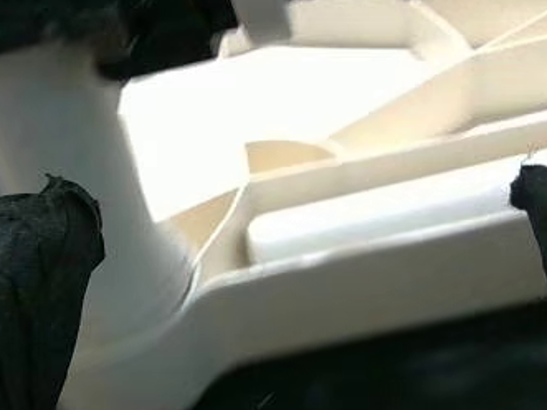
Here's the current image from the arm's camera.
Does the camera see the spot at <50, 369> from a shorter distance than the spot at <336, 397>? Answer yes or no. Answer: Yes
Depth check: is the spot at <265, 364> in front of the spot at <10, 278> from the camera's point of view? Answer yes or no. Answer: No
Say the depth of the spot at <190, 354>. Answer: 21.1 centimetres
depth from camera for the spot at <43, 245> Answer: 8.2 centimetres
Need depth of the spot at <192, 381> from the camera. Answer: 21.4 centimetres
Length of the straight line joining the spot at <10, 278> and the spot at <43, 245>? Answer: 0.9 centimetres
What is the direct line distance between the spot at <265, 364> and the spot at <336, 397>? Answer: 2.5 centimetres
